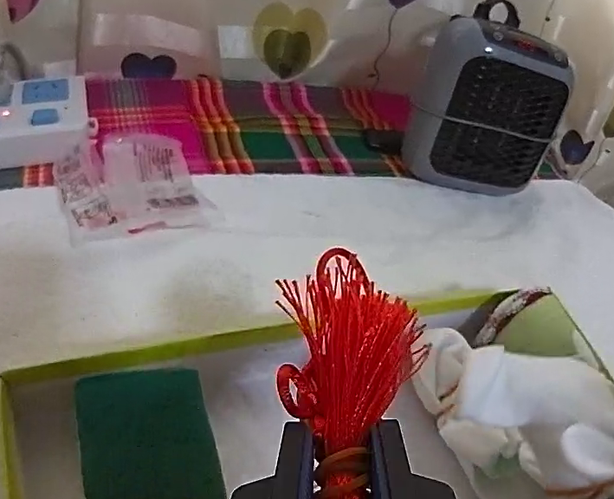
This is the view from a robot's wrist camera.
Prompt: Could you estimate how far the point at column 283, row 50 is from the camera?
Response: 0.432 m

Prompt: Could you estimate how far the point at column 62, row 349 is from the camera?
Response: 0.213 m

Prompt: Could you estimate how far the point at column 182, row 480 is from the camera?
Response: 0.159 m

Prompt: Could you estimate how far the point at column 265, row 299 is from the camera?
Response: 0.265 m

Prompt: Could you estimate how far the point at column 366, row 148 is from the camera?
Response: 0.422 m

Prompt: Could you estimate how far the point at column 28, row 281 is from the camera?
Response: 0.232 m

